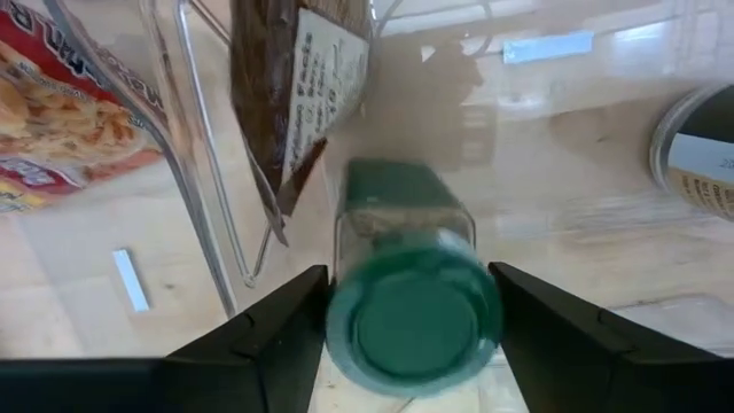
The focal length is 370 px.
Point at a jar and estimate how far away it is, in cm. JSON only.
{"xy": [414, 319], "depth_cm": 8.2}
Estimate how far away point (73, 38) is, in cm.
13.6
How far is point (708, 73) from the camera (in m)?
0.16
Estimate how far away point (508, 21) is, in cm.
15.7
